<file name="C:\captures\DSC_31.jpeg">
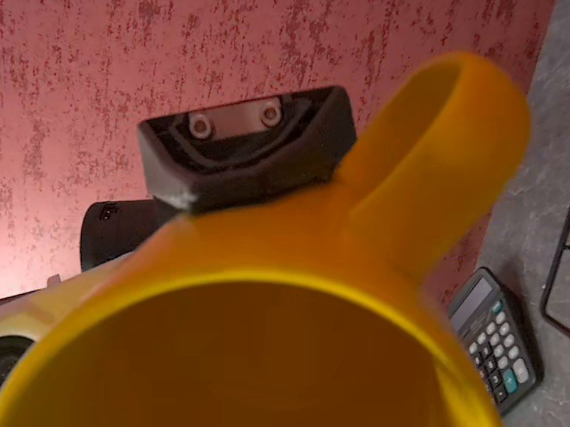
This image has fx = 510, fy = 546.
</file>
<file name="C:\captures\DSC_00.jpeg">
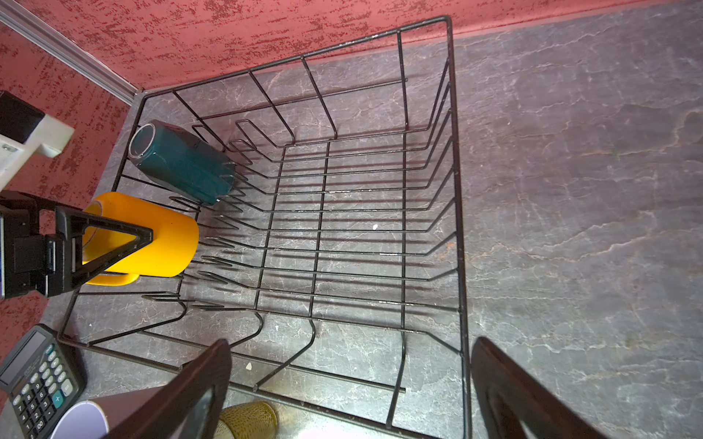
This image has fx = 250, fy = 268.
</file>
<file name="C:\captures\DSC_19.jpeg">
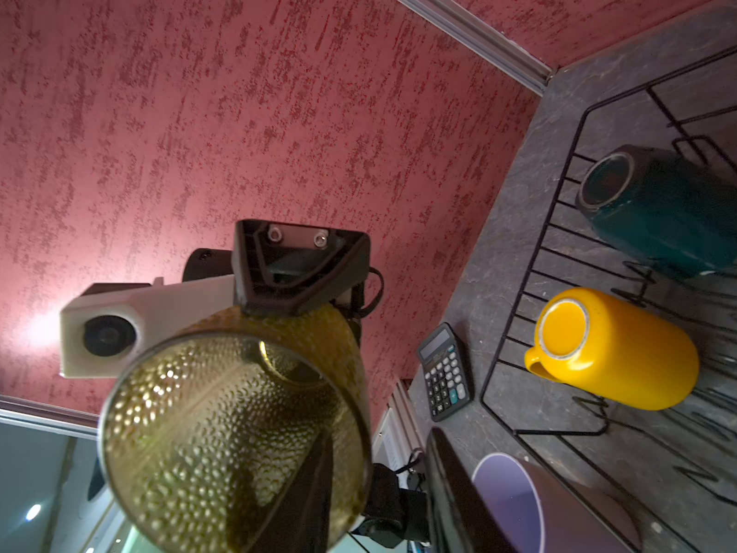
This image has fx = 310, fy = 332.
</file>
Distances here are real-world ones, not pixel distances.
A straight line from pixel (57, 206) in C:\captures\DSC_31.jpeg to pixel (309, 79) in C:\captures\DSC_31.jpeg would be 362 mm long.
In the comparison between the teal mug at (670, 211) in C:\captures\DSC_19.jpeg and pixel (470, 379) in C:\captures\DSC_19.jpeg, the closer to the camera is the teal mug at (670, 211) in C:\captures\DSC_19.jpeg.
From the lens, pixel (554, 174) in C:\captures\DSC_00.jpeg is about 280 mm away.
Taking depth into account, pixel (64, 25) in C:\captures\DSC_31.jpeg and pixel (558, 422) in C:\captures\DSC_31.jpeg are 684 mm apart.
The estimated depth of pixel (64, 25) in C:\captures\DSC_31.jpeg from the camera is 648 mm.
